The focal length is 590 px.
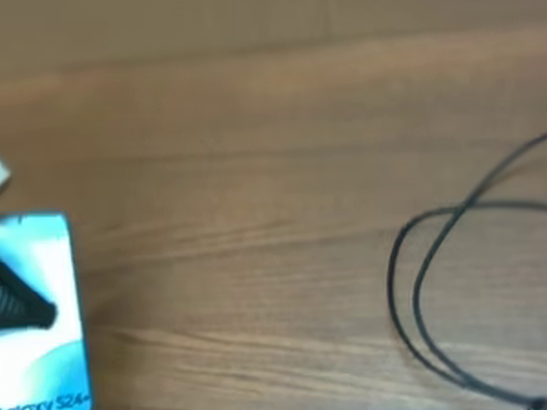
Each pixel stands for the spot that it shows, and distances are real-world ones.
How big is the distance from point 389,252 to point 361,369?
0.112m

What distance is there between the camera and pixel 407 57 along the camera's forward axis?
67.8 centimetres

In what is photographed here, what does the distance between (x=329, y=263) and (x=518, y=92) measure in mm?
263

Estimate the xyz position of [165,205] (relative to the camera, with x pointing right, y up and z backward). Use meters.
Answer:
(-0.118, 0.000, -0.633)

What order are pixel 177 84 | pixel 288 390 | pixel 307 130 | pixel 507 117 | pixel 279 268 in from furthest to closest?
1. pixel 177 84
2. pixel 307 130
3. pixel 507 117
4. pixel 279 268
5. pixel 288 390

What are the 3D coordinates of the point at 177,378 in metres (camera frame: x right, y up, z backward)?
(-0.086, -0.155, -0.516)

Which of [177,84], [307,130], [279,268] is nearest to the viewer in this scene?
[279,268]

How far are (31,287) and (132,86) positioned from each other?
40.7 cm

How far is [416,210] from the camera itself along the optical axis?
0.563 m

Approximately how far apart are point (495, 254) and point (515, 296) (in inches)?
1.64

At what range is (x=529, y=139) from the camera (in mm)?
582

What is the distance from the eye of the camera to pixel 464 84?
63.8 centimetres

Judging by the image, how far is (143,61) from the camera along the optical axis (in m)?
0.780

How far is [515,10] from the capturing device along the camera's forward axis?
0.663m

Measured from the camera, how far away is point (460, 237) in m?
0.539

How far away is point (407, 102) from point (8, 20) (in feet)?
1.684

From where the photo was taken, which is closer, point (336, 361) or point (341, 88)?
point (336, 361)

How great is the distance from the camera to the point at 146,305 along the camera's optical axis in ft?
1.858

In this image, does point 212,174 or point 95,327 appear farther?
point 212,174

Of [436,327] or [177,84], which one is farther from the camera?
[177,84]

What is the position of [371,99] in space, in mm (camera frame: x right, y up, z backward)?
(103, 113, -655)

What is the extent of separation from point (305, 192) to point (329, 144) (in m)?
0.063

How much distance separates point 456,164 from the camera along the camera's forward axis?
1.914 feet
